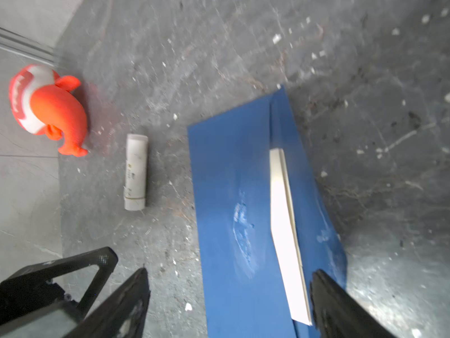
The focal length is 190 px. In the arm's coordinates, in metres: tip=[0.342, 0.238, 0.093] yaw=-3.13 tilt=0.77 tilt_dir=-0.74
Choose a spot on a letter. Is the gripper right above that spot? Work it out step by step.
Letter: pixel (285, 234)
Going straight down, the gripper lands at: (283, 235)
Offset right in the picture: about 0.001 m
Offset up in the picture: about 0.001 m
Picture right, in the arm's axes = (cos(yaw), sin(yaw)) = (cos(-3.13), sin(-3.13)) = (-1.000, -0.012)
Picture up, in the arm's axes = (-sin(yaw), cos(yaw)) = (0.012, -1.000)
Move = offset right * picture right + offset up * picture up = 0.001 * (-1.000, -0.012) + 0.001 * (0.012, -1.000) = (-0.001, -0.001) m
New position = tip + move = (0.342, 0.238) + (-0.001, -0.001) = (0.341, 0.237) m
Distance to move = sqrt((-0.001)^2 + (-0.001)^2) = 0.001 m
Lined up (within 0.02 m)? 0.001 < 0.02, so yes
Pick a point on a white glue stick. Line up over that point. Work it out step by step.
White glue stick: pixel (135, 172)
Going straight down, the gripper lands at: (283, 235)
Offset right in the picture: about -0.193 m
Offset up in the picture: about 0.051 m
Picture right, in the arm's axes = (cos(yaw), sin(yaw)) = (cos(-3.13), sin(-3.13)) = (-1.000, -0.012)
Picture up, in the arm's axes = (-sin(yaw), cos(yaw)) = (0.012, -1.000)
Move = offset right * picture right + offset up * picture up = -0.193 * (-1.000, -0.012) + 0.051 * (0.012, -1.000) = (0.194, -0.049) m
New position = tip + move = (0.342, 0.238) + (0.194, -0.049) = (0.536, 0.189) m
Distance to move = sqrt(0.194^2 + (-0.049)^2) = 0.200 m
Lined up before moving (within 0.02 m)? 0.200 >= 0.02, so no
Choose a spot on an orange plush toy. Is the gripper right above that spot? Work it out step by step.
Orange plush toy: pixel (51, 108)
Going straight down, the gripper lands at: (283, 235)
Offset right in the picture: about -0.413 m
Offset up in the picture: about 0.167 m
Picture right, in the arm's axes = (cos(yaw), sin(yaw)) = (cos(-3.13), sin(-3.13)) = (-1.000, -0.012)
Picture up, in the arm's axes = (-sin(yaw), cos(yaw)) = (0.012, -1.000)
Move = offset right * picture right + offset up * picture up = -0.413 * (-1.000, -0.012) + 0.167 * (0.012, -1.000) = (0.415, -0.162) m
New position = tip + move = (0.342, 0.238) + (0.415, -0.162) = (0.757, 0.076) m
Distance to move = sqrt(0.415^2 + (-0.162)^2) = 0.445 m
Lined up (within 0.02 m)? 0.445 >= 0.02, so no
